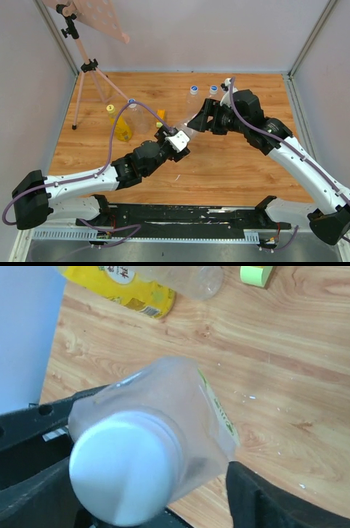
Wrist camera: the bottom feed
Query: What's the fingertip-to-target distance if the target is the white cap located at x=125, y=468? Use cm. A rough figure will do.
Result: 4 centimetres.
